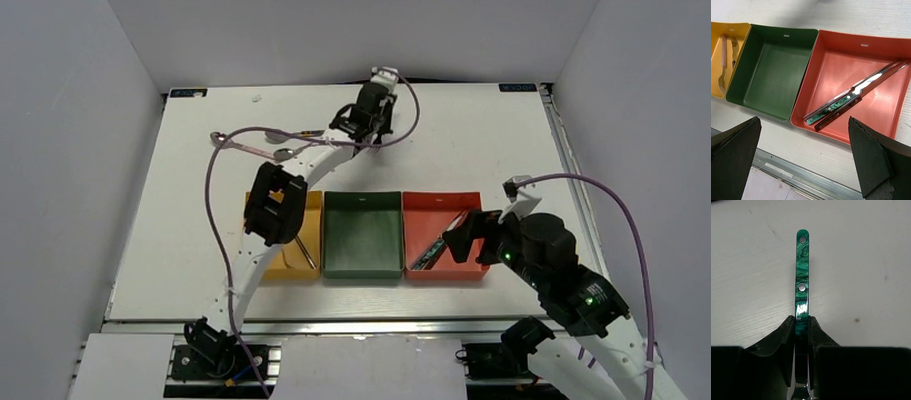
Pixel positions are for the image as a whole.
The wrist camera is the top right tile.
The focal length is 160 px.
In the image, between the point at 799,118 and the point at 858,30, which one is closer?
the point at 799,118

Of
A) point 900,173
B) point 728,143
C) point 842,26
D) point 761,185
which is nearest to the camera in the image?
point 900,173

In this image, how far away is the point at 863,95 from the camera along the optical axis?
0.332 m

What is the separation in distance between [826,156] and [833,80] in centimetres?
16.4

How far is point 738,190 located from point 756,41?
39.9 cm

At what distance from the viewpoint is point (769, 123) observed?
39.6 cm

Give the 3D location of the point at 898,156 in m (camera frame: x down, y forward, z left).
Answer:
(0.023, 0.065, -0.036)

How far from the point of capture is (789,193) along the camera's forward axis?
0.337 meters

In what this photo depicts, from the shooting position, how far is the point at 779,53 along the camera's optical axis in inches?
16.97

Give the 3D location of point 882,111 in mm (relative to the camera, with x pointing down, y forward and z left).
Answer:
(23, 314, -139)

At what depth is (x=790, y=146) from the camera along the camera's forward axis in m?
0.366

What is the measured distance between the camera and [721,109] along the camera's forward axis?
1.508 ft

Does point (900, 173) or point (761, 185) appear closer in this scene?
point (900, 173)

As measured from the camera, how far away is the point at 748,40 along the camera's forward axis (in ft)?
1.328

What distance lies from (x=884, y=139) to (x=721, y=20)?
63.3 cm

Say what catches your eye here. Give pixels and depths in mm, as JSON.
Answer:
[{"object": "green tray", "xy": [777, 70], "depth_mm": 422}, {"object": "red tray", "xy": [844, 62], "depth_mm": 364}]

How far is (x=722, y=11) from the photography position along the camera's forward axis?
551 mm

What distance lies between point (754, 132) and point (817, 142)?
231mm
